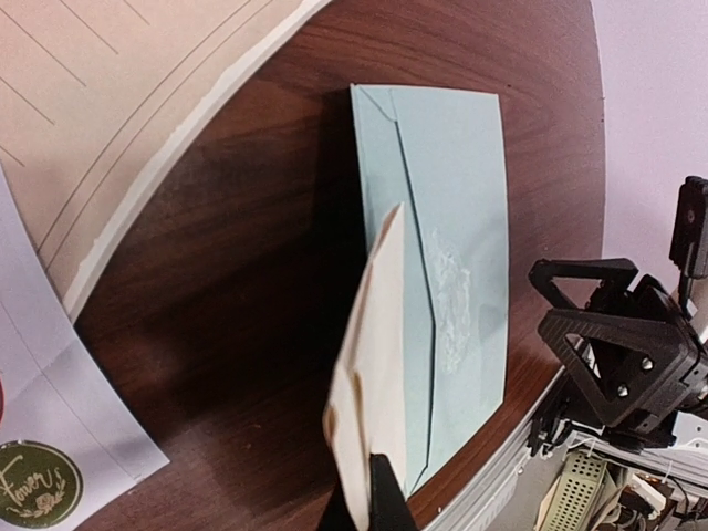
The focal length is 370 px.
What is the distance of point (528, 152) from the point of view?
0.757 feet

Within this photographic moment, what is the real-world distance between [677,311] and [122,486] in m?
0.29

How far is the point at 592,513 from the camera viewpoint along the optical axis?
545 millimetres

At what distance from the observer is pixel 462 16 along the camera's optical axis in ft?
0.52

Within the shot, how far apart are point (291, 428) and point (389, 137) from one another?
11.7 centimetres

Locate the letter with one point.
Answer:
[375,354]

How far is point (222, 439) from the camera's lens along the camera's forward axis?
110 mm

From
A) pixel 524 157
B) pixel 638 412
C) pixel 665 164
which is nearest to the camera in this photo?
pixel 638 412

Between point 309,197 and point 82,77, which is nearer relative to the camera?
point 82,77

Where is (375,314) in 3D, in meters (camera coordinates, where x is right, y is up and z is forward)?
(0.003, -0.009, 0.093)

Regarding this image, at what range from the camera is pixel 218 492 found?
11.1cm

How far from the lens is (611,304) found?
21.9 cm

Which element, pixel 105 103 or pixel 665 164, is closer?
pixel 105 103

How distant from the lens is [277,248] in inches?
4.49

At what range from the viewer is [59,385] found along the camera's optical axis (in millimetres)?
71

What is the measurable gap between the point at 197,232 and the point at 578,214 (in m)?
0.37

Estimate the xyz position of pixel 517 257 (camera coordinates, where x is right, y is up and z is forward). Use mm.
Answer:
(104, 14, 240)

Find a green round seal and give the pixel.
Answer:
(39, 485)

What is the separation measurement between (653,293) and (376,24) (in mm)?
220
